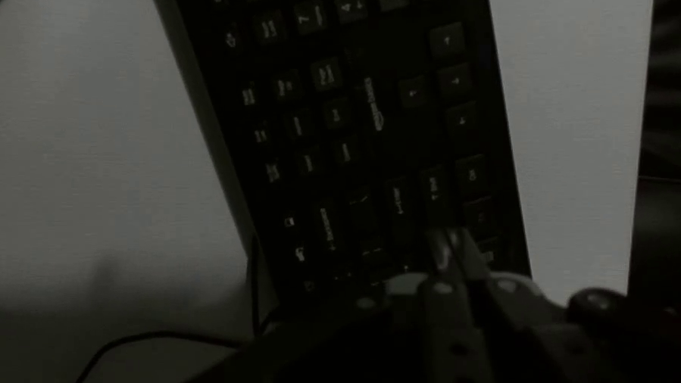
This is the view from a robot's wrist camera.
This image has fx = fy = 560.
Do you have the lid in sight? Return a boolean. false
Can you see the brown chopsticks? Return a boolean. false
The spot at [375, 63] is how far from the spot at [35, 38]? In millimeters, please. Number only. 168
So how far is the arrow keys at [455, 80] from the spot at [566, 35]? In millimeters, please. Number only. 62
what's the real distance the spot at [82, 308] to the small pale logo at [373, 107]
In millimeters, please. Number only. 212
